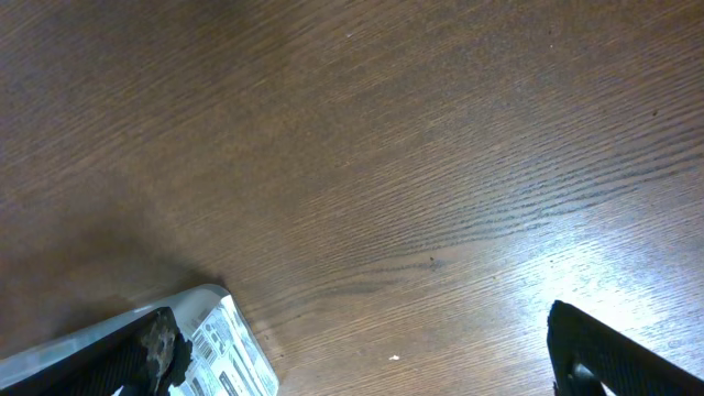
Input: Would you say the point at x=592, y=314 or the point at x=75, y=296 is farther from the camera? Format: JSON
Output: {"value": "point at x=75, y=296"}
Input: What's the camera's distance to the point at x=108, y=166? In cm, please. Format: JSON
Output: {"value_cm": 26.5}
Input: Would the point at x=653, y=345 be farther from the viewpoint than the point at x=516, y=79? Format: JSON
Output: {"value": true}
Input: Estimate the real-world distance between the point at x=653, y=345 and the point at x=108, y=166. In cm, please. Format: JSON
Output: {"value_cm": 42.3}
